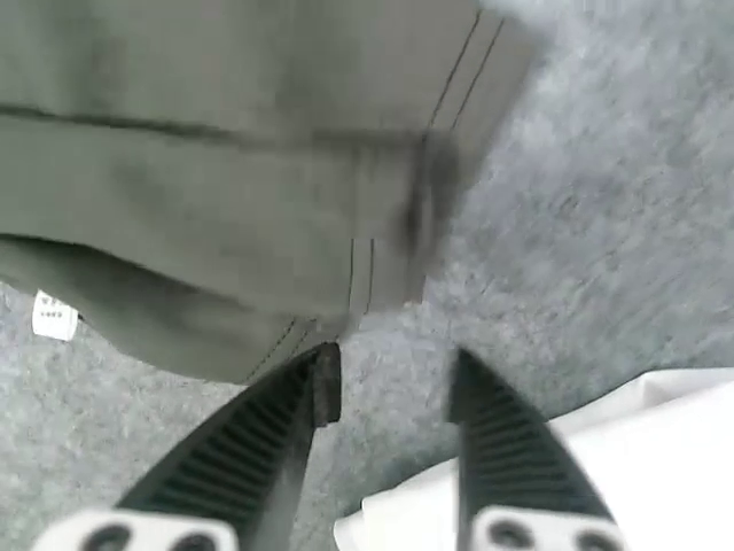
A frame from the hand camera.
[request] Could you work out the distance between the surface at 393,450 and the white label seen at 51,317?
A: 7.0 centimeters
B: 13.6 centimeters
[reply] B: 13.6 centimeters
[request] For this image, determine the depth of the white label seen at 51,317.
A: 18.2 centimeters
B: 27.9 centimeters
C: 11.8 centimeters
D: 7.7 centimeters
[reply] A: 18.2 centimeters
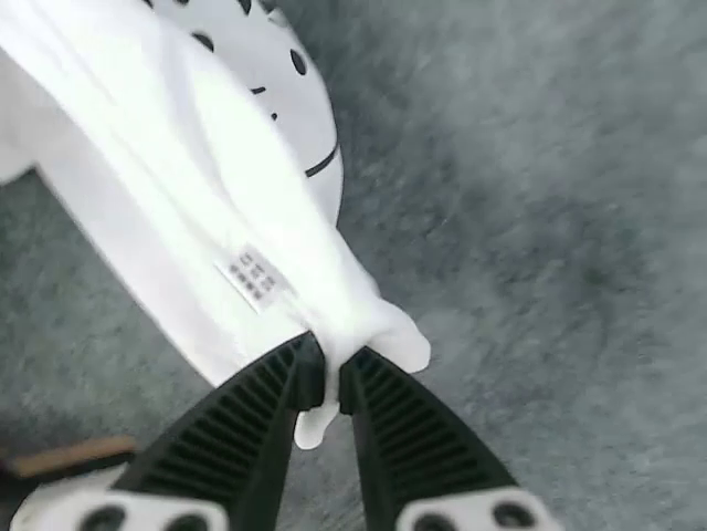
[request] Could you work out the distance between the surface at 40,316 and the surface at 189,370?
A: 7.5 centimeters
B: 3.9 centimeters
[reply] A: 7.5 centimeters
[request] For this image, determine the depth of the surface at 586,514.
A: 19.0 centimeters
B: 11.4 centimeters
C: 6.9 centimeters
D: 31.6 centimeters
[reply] D: 31.6 centimeters
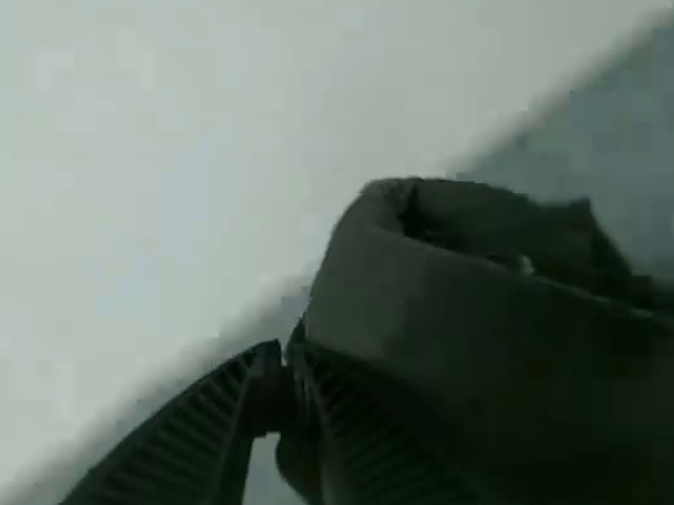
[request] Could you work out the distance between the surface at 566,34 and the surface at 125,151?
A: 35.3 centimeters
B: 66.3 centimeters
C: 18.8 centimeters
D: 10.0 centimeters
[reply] A: 35.3 centimeters
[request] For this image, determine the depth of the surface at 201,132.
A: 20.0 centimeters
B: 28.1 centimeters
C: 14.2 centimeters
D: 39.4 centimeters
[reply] D: 39.4 centimeters
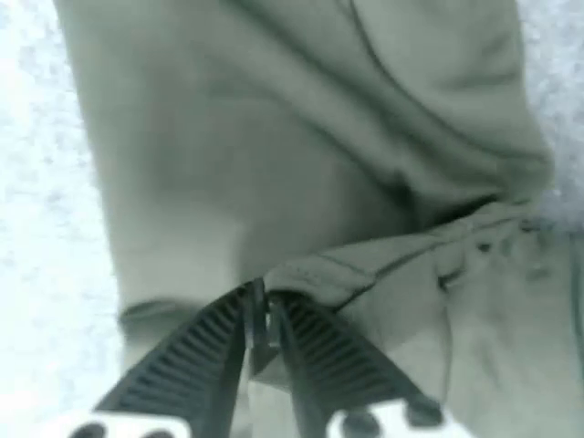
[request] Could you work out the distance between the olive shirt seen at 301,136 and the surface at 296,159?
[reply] 0.8 centimeters
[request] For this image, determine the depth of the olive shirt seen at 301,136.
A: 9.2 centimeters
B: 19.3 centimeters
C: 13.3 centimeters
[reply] C: 13.3 centimeters
